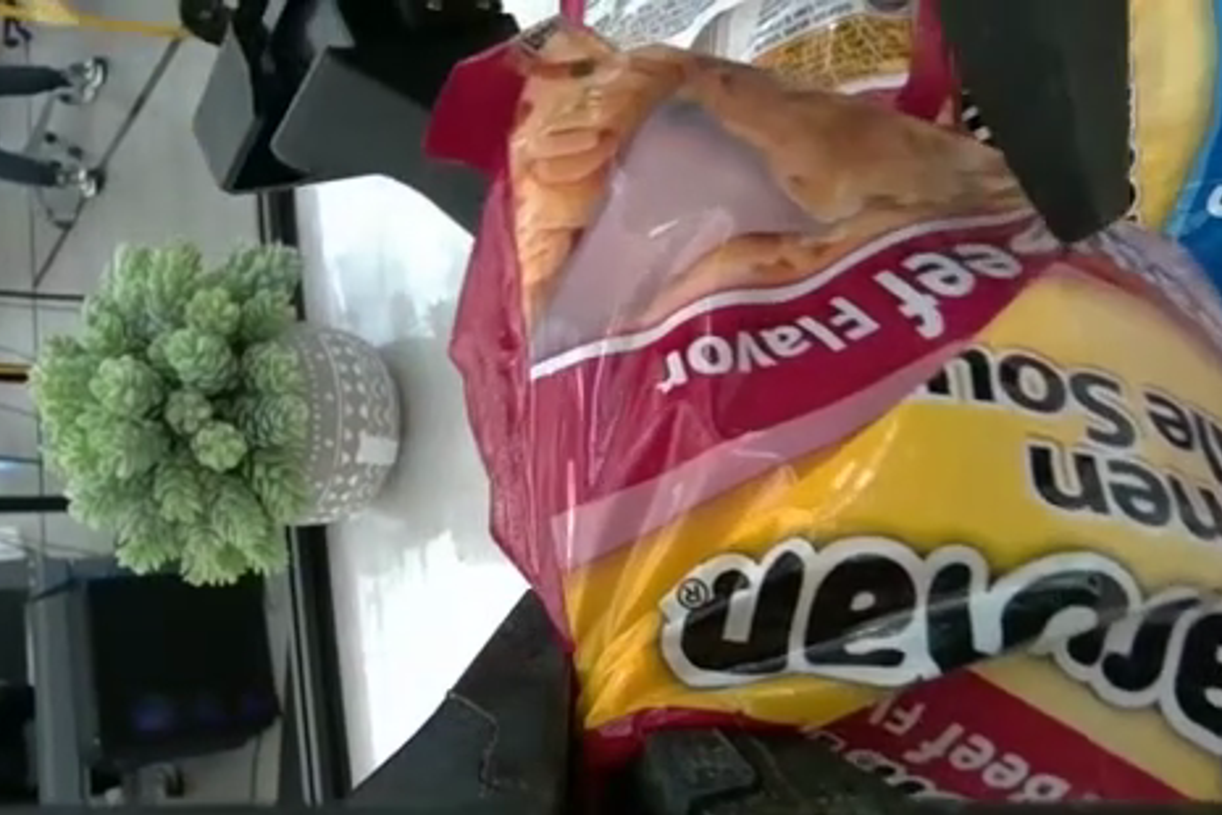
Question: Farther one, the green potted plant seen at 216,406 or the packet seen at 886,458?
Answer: the green potted plant

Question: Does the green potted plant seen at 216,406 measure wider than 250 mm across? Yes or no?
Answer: no

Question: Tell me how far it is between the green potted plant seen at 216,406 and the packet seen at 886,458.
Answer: 29.7 cm

